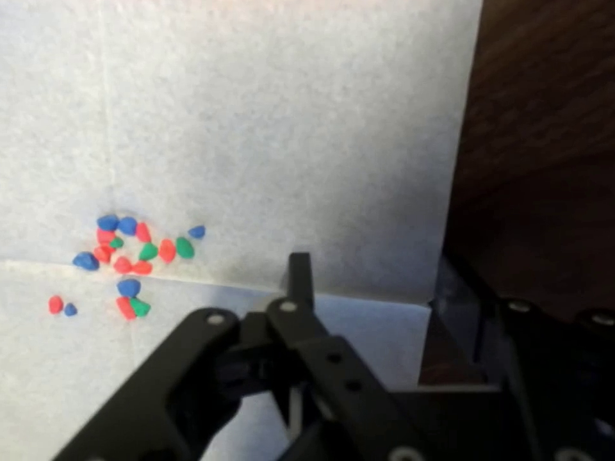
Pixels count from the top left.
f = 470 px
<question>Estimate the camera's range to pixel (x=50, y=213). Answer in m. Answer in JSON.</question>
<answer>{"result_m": 0.179}</answer>
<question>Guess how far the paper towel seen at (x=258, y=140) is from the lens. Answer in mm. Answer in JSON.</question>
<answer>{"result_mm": 163}</answer>
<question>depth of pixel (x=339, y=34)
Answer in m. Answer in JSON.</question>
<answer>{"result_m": 0.148}</answer>
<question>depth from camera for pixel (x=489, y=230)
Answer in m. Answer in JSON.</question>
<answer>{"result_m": 0.170}</answer>
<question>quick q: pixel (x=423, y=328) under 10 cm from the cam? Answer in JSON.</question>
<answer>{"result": false}</answer>
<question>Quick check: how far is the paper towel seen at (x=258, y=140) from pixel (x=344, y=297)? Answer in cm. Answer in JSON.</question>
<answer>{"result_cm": 6.8}</answer>
